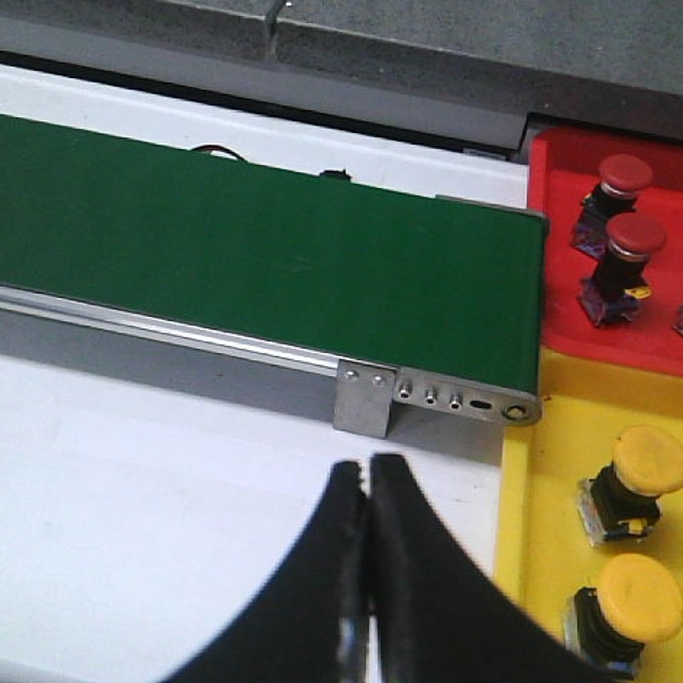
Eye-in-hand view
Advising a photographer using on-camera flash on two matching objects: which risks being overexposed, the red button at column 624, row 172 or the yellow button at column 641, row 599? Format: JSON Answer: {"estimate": "the yellow button"}
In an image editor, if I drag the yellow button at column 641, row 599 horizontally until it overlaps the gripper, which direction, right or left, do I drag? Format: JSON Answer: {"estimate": "left"}
